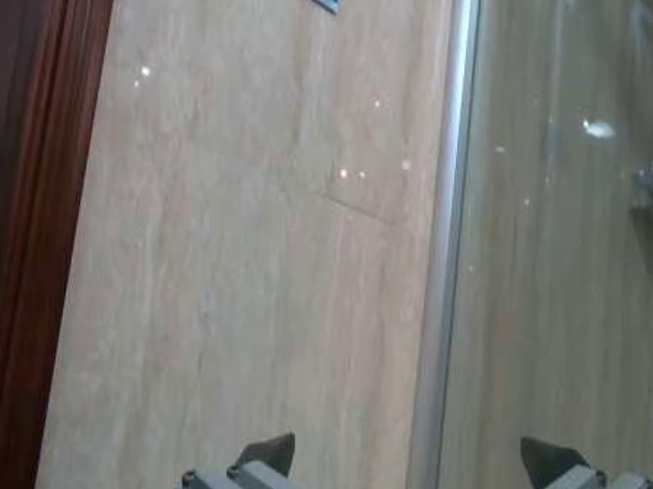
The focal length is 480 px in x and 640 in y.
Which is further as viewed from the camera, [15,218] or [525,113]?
[525,113]

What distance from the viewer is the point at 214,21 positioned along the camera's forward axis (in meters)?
0.635

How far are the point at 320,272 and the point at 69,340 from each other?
0.996 feet

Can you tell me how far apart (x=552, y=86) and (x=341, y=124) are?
0.525 metres

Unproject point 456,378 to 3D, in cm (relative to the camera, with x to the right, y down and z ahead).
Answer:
(21.2, 16.3, 74.3)

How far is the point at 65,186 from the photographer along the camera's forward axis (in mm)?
528

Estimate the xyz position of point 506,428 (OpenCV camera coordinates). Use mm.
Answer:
(339, 259, 844)

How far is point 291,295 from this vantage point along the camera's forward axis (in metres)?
0.654

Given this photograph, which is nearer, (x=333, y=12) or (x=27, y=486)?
(x=27, y=486)

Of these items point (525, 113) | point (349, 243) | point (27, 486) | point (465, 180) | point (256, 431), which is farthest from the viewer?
point (525, 113)

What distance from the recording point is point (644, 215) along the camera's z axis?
113.7cm

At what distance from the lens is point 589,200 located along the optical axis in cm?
103.3

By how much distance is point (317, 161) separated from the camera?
688mm

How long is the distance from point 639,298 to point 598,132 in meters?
0.347

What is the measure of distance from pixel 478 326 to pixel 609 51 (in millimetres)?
686

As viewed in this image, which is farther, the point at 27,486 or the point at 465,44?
the point at 465,44

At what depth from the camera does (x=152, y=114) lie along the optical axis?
0.591m

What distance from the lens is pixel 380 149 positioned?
742mm

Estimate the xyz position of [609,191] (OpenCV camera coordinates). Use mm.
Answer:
(684, -97, 1078)

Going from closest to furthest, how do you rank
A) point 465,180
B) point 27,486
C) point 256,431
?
point 27,486, point 256,431, point 465,180

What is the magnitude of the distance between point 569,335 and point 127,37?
2.952 feet

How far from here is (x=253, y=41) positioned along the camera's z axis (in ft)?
2.157

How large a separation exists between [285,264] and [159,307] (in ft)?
0.530
